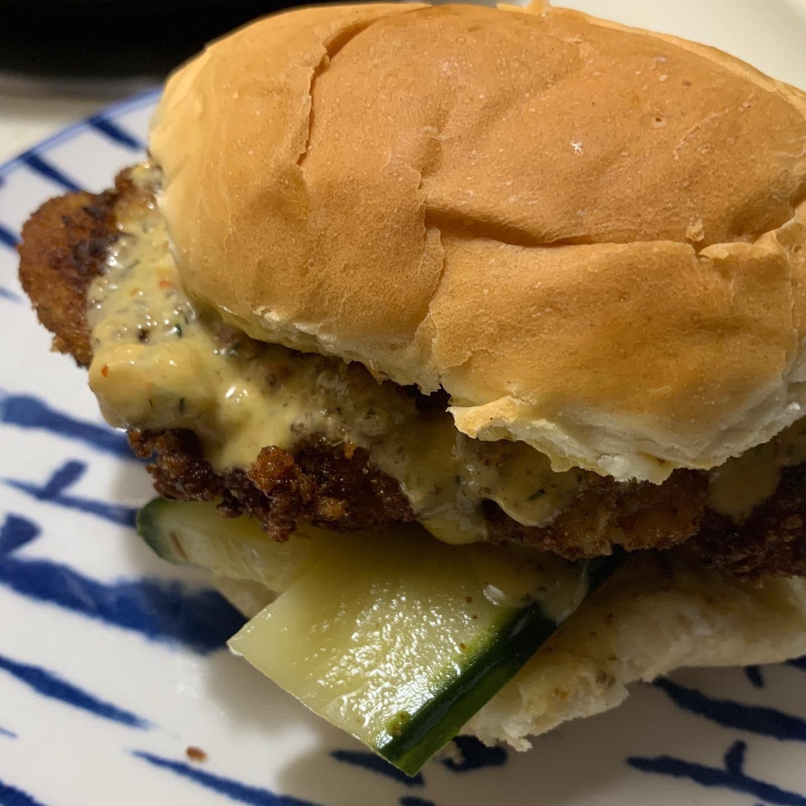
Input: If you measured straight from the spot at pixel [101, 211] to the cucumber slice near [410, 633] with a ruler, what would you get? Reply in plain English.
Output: The straight-line distance between the spot at pixel [101, 211] and the cucumber slice near [410, 633] is 2.7 inches.
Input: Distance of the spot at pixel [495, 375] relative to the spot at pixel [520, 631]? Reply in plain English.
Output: The spot at pixel [495, 375] lies at a distance from the spot at pixel [520, 631] of about 1.5 inches.
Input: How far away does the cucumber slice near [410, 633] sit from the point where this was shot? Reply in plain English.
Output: The distance from the camera to the cucumber slice near [410, 633] is 6.3 inches.
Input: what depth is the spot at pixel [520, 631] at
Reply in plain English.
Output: From the viewpoint of this photo, the spot at pixel [520, 631] is 6.2 inches away.
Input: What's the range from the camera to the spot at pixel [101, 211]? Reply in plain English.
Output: From the lens, the spot at pixel [101, 211] is about 6.9 inches away.
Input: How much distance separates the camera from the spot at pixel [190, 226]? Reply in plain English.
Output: The photo places the spot at pixel [190, 226] at a depth of 5.8 inches.
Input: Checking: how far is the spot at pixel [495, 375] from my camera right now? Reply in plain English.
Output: The spot at pixel [495, 375] sits 5.3 inches from the camera.
